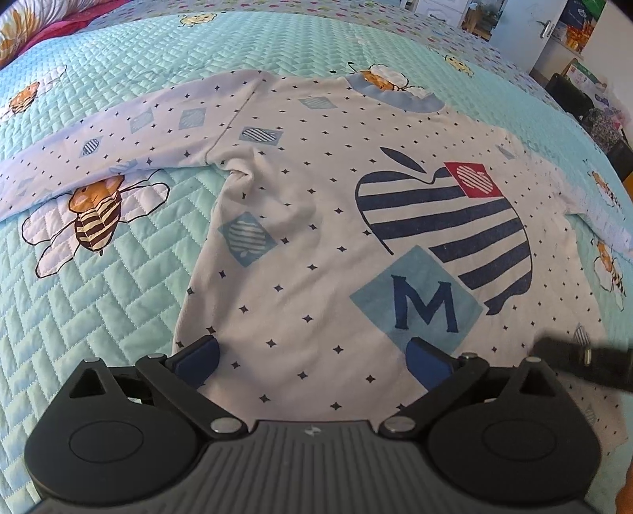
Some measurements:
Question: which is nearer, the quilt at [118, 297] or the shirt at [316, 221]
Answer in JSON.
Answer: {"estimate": "quilt"}

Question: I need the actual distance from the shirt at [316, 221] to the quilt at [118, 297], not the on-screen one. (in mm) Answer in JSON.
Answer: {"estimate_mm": 130}

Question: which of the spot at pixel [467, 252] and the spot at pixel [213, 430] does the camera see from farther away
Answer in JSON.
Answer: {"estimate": "spot at pixel [467, 252]"}

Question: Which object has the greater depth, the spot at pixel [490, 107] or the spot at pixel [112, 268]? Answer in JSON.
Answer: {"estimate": "spot at pixel [490, 107]"}

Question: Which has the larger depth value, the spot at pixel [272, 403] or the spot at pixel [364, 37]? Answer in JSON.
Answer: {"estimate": "spot at pixel [364, 37]"}

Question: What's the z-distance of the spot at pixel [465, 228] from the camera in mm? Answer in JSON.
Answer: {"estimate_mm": 208}

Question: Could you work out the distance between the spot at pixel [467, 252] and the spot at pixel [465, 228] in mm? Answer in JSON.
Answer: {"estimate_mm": 24}

